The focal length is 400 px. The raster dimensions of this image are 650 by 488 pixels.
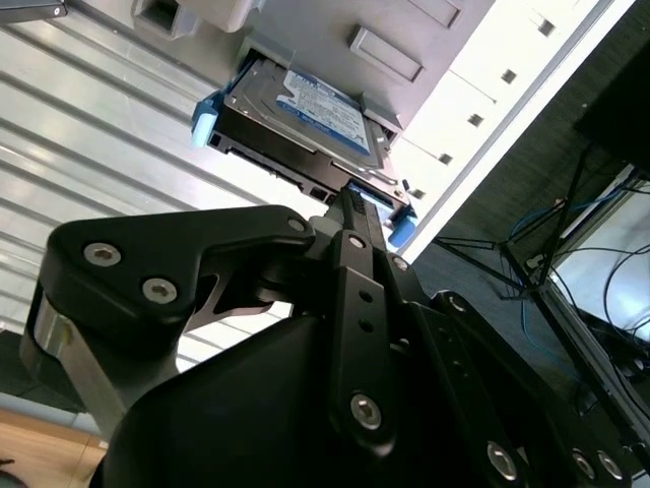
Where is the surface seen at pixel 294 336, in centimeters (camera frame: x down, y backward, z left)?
(1.9, -8.3, 0.6)

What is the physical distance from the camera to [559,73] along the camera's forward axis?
31.4 cm

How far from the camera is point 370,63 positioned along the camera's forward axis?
30.0 centimetres

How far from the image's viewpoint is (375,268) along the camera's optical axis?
12.2cm

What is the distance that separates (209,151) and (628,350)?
1.76 meters

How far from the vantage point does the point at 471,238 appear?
1376mm

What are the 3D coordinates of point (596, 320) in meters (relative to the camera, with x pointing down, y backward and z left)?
(0.281, -1.414, -0.970)

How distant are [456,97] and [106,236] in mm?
310

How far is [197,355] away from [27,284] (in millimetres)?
196

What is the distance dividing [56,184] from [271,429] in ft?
1.28

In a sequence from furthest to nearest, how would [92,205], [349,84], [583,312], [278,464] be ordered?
[583,312] > [92,205] > [349,84] > [278,464]

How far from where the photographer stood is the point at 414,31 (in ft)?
0.94

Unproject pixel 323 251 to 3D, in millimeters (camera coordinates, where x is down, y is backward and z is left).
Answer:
(3, -118, 0)

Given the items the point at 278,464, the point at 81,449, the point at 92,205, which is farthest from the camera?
the point at 81,449

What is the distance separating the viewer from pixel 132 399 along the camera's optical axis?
67mm

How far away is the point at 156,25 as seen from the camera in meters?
0.26

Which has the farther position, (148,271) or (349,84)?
(349,84)

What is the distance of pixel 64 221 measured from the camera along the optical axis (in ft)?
1.26

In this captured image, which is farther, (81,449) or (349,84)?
(81,449)

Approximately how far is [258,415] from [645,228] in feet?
4.97

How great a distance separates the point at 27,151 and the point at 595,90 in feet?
4.32

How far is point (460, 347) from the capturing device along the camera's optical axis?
3.53 inches

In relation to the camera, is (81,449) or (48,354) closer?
(48,354)
